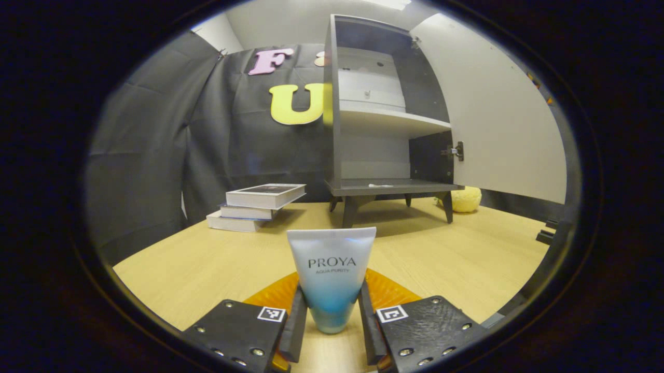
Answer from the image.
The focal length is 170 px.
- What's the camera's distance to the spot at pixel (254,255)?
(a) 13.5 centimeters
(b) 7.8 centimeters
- b
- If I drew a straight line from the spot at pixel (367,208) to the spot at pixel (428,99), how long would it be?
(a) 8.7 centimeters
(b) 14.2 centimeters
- b
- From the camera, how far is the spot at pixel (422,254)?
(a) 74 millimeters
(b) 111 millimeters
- a
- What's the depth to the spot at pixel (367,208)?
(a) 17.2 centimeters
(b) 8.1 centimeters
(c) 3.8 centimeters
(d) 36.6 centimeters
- a
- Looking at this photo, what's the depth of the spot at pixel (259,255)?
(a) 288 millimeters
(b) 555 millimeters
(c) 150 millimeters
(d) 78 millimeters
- d
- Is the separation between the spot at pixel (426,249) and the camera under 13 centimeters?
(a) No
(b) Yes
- b
